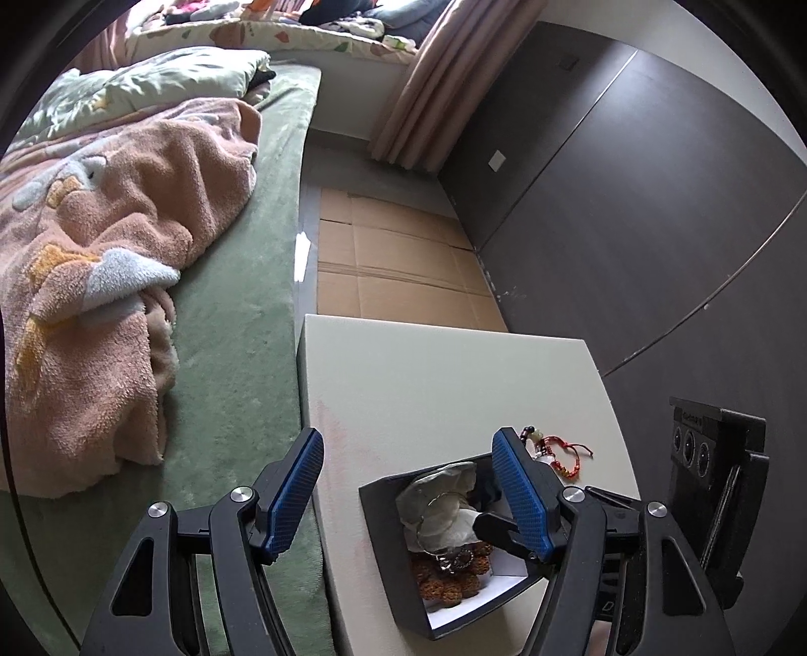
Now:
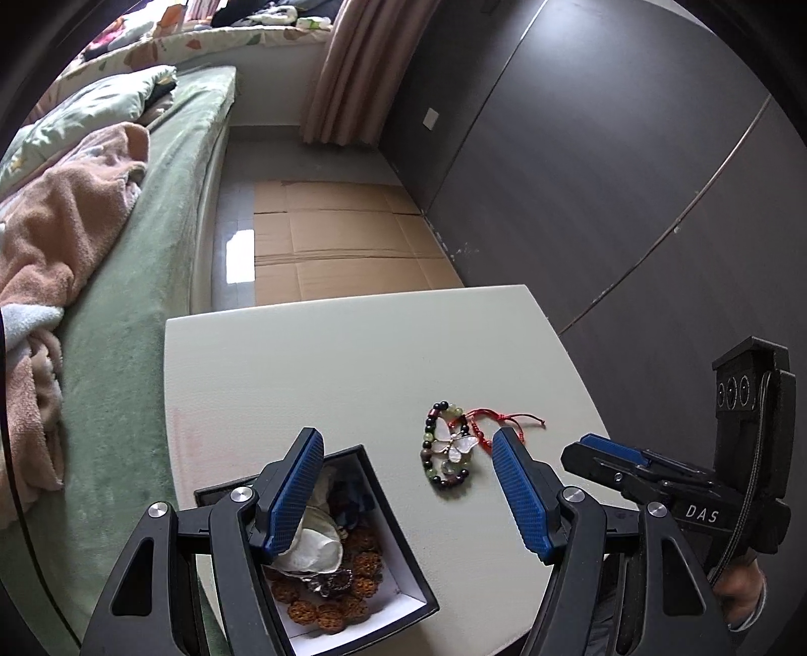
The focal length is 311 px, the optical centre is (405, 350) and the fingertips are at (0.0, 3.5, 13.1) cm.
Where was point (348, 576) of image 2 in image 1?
[470, 555]
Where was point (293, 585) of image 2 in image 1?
[431, 563]
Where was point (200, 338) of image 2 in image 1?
[333, 338]
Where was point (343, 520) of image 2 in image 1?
[479, 507]
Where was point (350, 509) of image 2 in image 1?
[484, 499]
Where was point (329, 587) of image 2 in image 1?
[455, 565]
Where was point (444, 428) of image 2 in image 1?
[532, 447]
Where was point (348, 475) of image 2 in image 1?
[488, 472]
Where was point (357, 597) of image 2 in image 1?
[474, 573]
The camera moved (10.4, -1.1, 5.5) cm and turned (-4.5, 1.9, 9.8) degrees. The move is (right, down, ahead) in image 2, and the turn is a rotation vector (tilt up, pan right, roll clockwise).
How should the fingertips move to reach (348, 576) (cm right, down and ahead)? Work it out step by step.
In image 1: (470, 555)
Lens distortion: too large to triangulate
Depth by eye ≈ 15.9 cm
Right of the camera ≈ -3.7 cm
Down from the camera ≈ 14.5 cm
From the fingertips = (right, down, depth) - fingertips = (-3.7, 14.5, 15.9) - (0.0, 3.5, 13.1) = (-3.7, 11.0, 2.8) cm
Between the fingers? no
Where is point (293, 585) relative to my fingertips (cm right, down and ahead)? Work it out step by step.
In image 1: (431, 563)
Lens distortion: too large to triangulate
Depth by eye ≈ 14.3 cm
Right of the camera ≈ -7.0 cm
Down from the camera ≈ 14.6 cm
From the fingertips = (right, down, depth) - fingertips = (-7.0, 14.6, 14.3) - (0.0, 3.5, 13.1) = (-7.0, 11.1, 1.2) cm
Between the fingers? no
